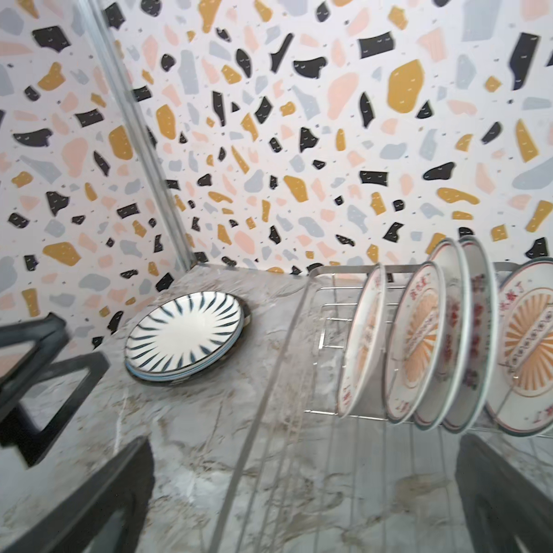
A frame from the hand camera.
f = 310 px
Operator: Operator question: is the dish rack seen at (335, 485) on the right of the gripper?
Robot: yes
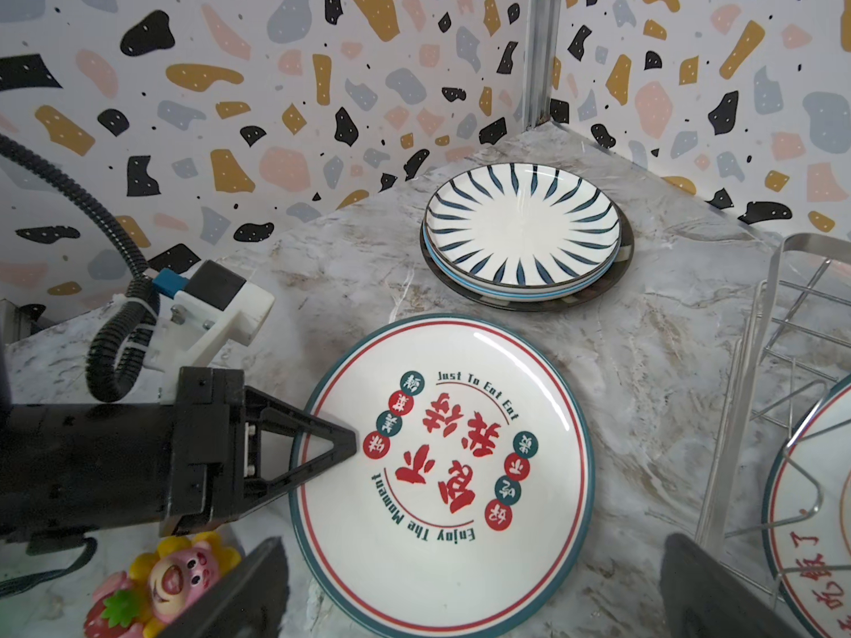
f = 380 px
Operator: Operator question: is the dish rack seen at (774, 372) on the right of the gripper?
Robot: yes
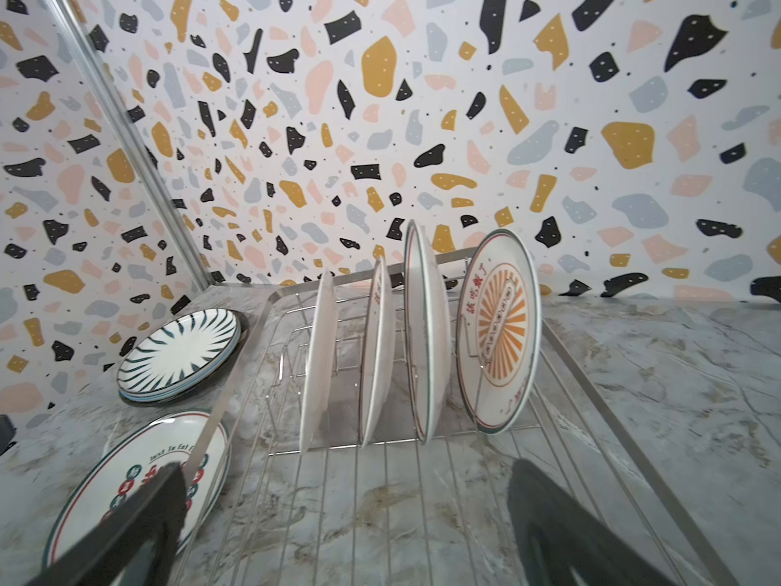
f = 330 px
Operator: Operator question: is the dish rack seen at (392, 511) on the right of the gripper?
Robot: yes
